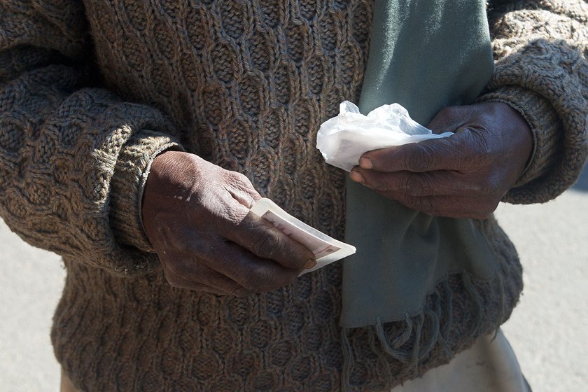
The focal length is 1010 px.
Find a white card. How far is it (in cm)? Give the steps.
Pixel: (304, 234)
Opposite edges: (255, 204), (340, 258)
Size in the image = √((340 − 255)² + (258 − 204)²) = 101 px
Physical size ≈ 7.6 cm
Depth = focal length × physical size ÷ size in the image = 1010 × 7.6 ÷ 101 = 76.0 cm
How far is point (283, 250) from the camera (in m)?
0.768
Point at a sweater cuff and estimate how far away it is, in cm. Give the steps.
Pixel: (135, 185)
Opposite edges: (122, 242), (148, 130)
Size in the image = √((148 − 122)² + (242 − 130)²) = 115 px
Physical size ≈ 9.0 cm
Depth = focal length × physical size ÷ size in the image = 1010 × 9.0 ÷ 115 = 79.0 cm
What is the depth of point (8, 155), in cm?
81.0
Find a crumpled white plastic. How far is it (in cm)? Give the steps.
Pixel: (367, 133)
Opposite edges: (316, 141), (452, 133)
Size in the image = √((452 − 316)² + (141 − 133)²) = 136 px
Physical size ≈ 11.1 cm
Depth = focal length × physical size ÷ size in the image = 1010 × 11.1 ÷ 136 = 82.4 cm
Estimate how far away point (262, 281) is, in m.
0.767
